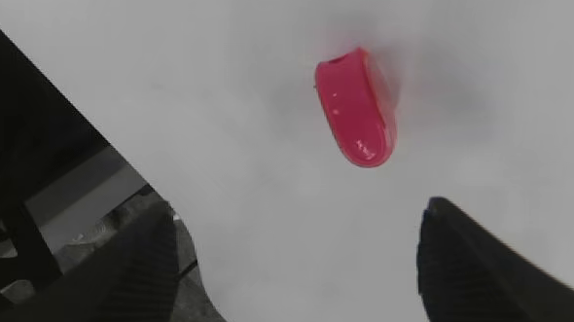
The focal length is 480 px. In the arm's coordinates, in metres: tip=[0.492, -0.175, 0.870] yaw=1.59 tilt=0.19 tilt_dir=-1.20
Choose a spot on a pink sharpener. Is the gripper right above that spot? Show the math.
Pink sharpener: at (354, 96)
Where the gripper would land: (317, 119)
Offset right in the picture: about 0.012 m
Offset up in the picture: about 0.009 m
Picture right, in the arm's axes = (cos(yaw), sin(yaw)) = (cos(1.59), sin(1.59)) = (-0.019, 1.000)
Picture up, in the arm's axes = (-sin(yaw), cos(yaw)) = (-1.000, -0.019)
Move = offset right * picture right + offset up * picture up = 0.012 * (-0.019, 1.000) + 0.009 * (-1.000, -0.019) = (-0.009, 0.012) m
Target = tip + move = (0.492, -0.175) + (-0.009, 0.012) = (0.483, -0.163) m
Length of the move = sqrt((-0.009)^2 + 0.012^2) = 0.015 m
Lined up (within 0.02 m)? 0.015 < 0.02, so yes
